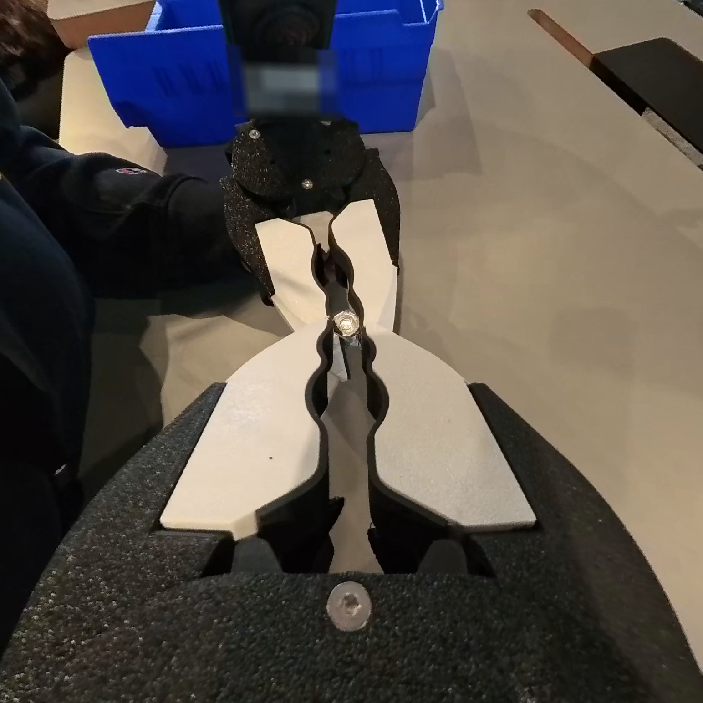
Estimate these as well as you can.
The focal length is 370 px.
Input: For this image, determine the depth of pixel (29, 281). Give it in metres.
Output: 0.191 m.
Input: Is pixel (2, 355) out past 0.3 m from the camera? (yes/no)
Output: No.
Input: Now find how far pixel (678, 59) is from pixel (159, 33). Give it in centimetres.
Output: 53.0 cm.
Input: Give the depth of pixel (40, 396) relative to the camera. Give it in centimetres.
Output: 17.6 cm.
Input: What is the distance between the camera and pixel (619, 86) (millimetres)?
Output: 406 mm.
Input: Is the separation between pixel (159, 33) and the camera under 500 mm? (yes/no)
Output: Yes.
